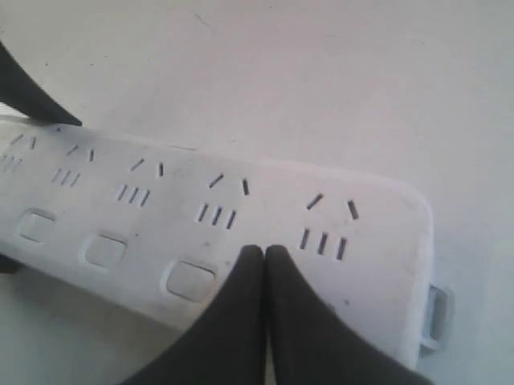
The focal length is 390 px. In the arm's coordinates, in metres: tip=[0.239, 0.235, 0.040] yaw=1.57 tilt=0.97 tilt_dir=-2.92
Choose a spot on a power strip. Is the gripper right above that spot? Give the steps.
Power strip: pixel (242, 209)
Spot straight below the gripper: (286, 314)
Offset right in the image ≈ -0.005 m
Offset up in the image ≈ 0.024 m
Image right, in the arm's axes = (cos(yaw), sin(yaw)) = (cos(1.57), sin(1.57)) = (0.001, 1.000)
Image up, in the arm's axes = (-sin(yaw), cos(yaw)) = (-1.000, 0.001)
Move = offset right × image right + offset up × image up = -0.005 × (0.001, 1.000) + 0.024 × (-1.000, 0.001) = (-0.024, -0.005) m
Target = tip + move = (0.239, 0.235) + (-0.024, -0.005) = (0.215, 0.230) m
Distance to move = √((-0.024)² + (-0.005)²) = 0.025 m
Lined up (within 0.02 m)? 0.025 ≥ 0.02, so no
